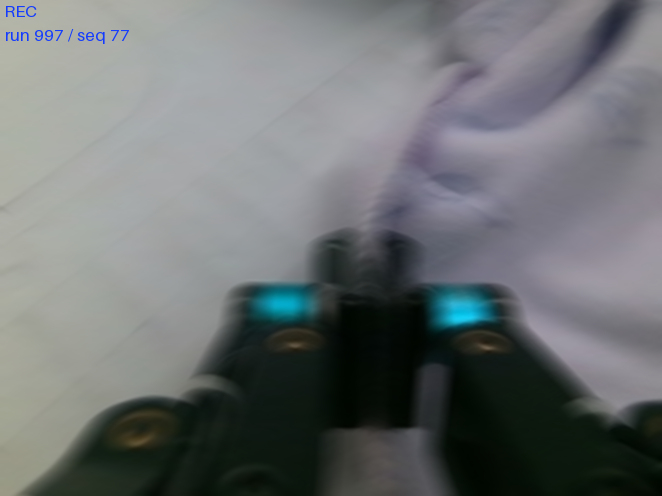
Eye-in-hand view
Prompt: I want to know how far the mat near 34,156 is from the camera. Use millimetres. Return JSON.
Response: {"answer_mm": 129}

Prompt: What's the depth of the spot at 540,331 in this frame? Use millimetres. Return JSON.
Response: {"answer_mm": 97}

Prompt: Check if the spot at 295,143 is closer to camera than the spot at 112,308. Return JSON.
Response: {"answer": false}

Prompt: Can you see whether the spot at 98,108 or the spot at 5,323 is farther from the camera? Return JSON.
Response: {"answer": "spot at 98,108"}

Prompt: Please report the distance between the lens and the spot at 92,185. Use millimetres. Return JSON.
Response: {"answer_mm": 125}

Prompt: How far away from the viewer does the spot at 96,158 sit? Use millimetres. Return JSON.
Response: {"answer_mm": 130}

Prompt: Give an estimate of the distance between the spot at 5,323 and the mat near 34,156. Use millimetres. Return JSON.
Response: {"answer_mm": 52}

